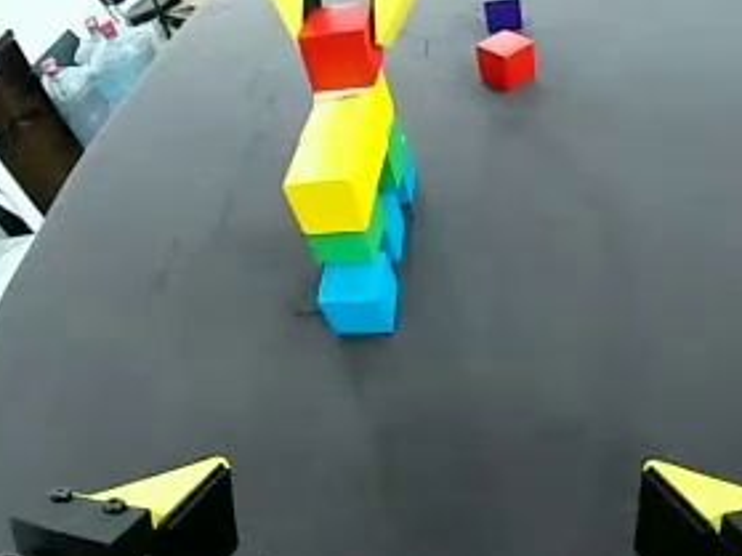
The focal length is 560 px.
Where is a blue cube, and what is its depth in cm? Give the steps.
Pixel: (357, 291)
Edge pixels: (356, 263), (361, 332)
Size in pixels = √((361 - 356)² + (332 - 263)²) = 69 px
Real size ≈ 3.4 cm
Distance from the camera = focal length × real size / size in pixels = 560 × 3.4 / 69 = 27.6 cm
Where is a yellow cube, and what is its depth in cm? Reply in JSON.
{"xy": [344, 139], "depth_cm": 23.7}
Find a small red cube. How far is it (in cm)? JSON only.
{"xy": [503, 54], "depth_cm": 37.1}
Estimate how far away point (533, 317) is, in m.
0.268
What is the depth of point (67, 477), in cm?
24.9
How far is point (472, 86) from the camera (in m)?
0.406
